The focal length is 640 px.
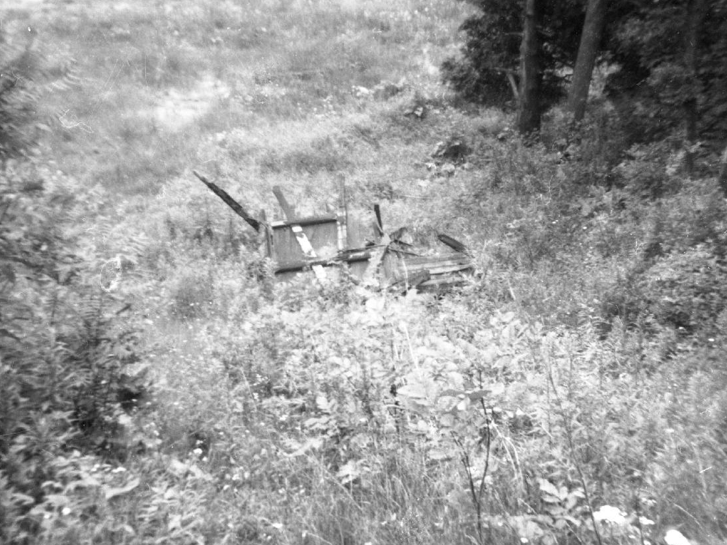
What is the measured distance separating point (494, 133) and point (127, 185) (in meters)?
9.44

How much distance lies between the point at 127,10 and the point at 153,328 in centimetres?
2272

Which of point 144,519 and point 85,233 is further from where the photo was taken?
point 85,233

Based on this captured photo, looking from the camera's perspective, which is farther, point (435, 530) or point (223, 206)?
point (223, 206)

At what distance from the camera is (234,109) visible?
69.5ft

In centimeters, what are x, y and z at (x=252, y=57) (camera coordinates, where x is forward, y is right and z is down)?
(2454, -412, -813)

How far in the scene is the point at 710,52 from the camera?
8.66 meters

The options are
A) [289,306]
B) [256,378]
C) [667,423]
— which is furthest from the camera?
[289,306]

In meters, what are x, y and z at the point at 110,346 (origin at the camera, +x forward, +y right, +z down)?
(4.62, -1.72, 0.50)

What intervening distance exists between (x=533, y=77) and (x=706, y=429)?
1326 cm

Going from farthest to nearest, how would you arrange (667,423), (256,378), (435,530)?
1. (256,378)
2. (667,423)
3. (435,530)

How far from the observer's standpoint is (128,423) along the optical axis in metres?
4.11

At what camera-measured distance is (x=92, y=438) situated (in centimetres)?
397

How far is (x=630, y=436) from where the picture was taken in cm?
336

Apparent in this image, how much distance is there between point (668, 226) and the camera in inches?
296

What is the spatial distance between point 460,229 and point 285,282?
3470 millimetres

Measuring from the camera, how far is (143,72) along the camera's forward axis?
22589 millimetres

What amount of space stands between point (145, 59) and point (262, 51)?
4.23 meters

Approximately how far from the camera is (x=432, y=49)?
81.0ft

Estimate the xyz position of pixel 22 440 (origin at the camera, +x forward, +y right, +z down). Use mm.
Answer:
(3386, -1675, 832)

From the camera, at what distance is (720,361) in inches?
165

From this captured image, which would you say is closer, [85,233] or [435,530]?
[435,530]

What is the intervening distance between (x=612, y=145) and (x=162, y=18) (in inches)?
798
